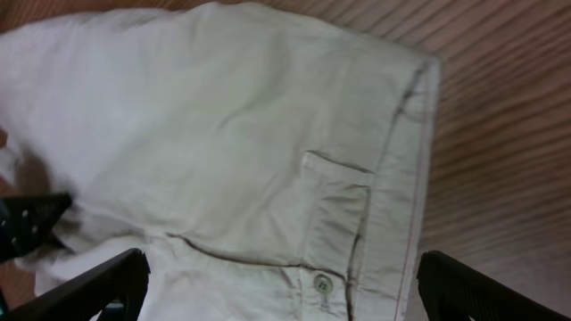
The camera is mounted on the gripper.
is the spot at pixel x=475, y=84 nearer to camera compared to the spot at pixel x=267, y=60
yes

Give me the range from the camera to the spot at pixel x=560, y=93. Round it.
17 cm

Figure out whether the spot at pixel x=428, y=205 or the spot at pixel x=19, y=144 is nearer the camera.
the spot at pixel x=428, y=205

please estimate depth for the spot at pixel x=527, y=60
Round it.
18 cm

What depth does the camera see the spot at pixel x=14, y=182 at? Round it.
43 cm

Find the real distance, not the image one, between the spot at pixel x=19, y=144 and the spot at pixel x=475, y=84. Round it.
54 cm

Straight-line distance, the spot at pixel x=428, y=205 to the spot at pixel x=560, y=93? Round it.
10 cm

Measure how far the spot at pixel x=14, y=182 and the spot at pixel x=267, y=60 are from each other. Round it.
44 cm

